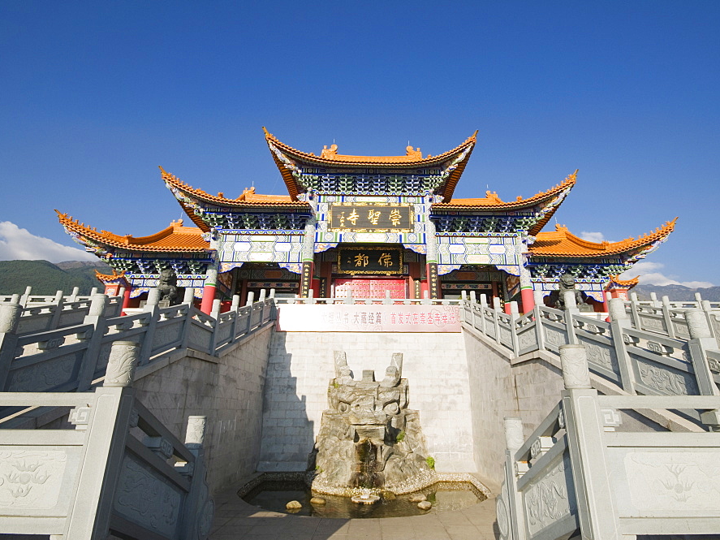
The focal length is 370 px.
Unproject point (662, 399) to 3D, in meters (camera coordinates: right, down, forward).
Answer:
(2.15, 0.92, 2.58)

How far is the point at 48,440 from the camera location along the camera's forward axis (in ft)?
8.69

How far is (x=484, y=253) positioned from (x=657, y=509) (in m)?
13.4

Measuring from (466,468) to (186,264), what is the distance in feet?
41.7

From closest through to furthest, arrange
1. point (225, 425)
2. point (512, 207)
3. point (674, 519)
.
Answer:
point (674, 519) < point (225, 425) < point (512, 207)

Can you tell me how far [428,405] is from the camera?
10885 mm

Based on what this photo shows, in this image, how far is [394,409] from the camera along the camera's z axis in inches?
404

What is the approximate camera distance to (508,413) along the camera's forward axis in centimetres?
799

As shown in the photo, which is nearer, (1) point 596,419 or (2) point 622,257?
(1) point 596,419

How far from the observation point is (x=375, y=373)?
11.5 metres

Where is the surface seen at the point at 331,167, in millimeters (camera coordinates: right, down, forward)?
(-1183, -4332, 15891)

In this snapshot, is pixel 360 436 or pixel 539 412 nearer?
pixel 539 412

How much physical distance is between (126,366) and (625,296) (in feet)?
61.9

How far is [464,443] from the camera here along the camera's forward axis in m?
10.4

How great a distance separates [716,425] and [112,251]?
17804 millimetres

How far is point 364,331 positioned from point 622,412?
7.92m

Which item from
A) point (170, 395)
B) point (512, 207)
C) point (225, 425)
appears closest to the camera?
point (170, 395)

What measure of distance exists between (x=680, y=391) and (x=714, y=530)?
2.16 meters

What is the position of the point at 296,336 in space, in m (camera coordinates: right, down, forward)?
(-1.99, 2.10, 11.96)

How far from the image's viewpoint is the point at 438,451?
10278 mm

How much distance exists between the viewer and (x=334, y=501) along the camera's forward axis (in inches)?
330

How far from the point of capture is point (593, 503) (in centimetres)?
243
